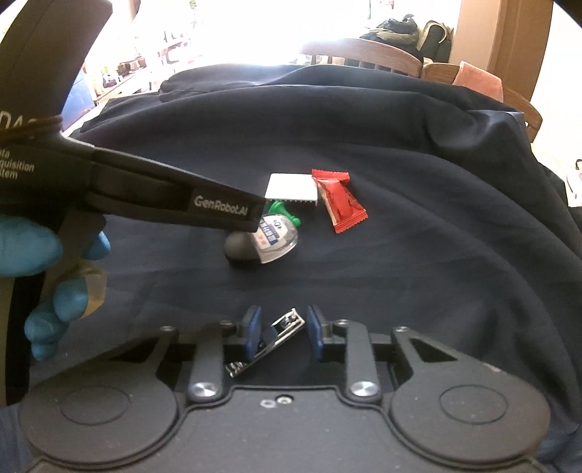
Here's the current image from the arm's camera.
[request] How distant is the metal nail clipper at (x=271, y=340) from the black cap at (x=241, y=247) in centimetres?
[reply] 6.9
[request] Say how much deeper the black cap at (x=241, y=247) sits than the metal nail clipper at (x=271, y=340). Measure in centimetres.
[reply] 3.5
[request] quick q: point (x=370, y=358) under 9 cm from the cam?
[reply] Yes.
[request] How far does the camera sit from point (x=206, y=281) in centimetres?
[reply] 18.5
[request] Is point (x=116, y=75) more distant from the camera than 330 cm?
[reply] No.
